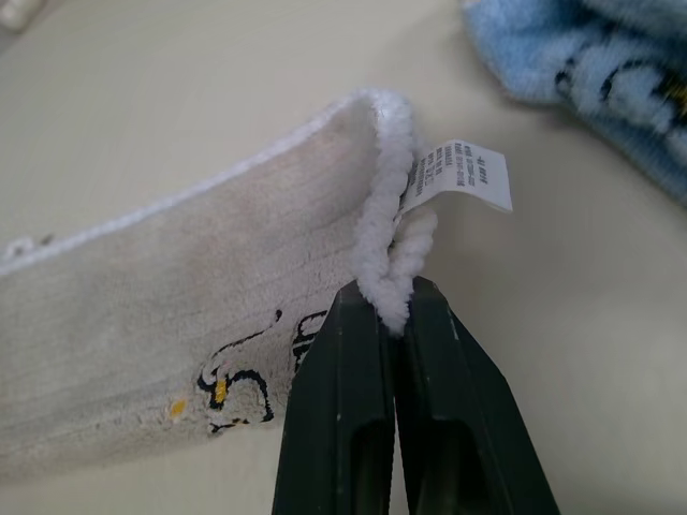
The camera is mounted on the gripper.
* **nearer of the spot at pixel x=66, y=278 and the spot at pixel x=567, y=401:** The spot at pixel x=567, y=401.
* **nearer of the spot at pixel x=657, y=88 and the spot at pixel x=332, y=164:** The spot at pixel x=657, y=88.
* **nearer of the spot at pixel x=105, y=474 and the spot at pixel x=666, y=324:** The spot at pixel x=666, y=324.
* **the spot at pixel x=194, y=313 camera range:** 15 cm.
* **Euclidean distance the spot at pixel x=66, y=278 to the spot at pixel x=332, y=164:** 14 cm.
